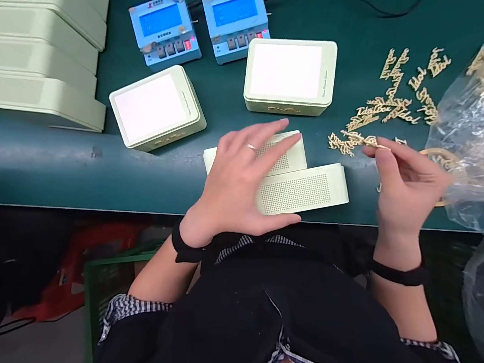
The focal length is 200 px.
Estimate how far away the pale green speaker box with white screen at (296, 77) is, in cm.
35.0
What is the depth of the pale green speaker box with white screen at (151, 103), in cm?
36.9
